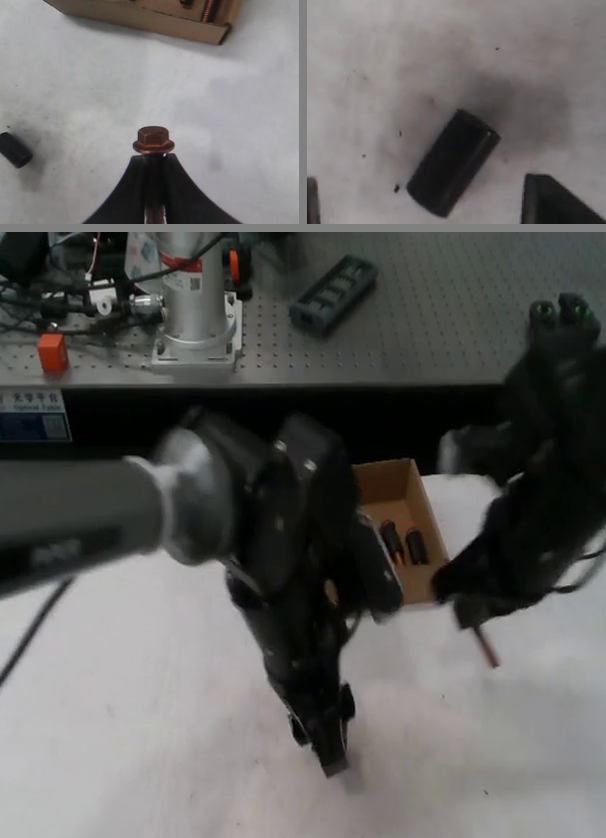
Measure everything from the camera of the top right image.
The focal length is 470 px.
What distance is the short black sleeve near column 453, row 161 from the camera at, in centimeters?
15.2
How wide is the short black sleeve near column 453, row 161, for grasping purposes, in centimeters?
1.7
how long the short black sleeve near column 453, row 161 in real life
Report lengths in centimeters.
3.4
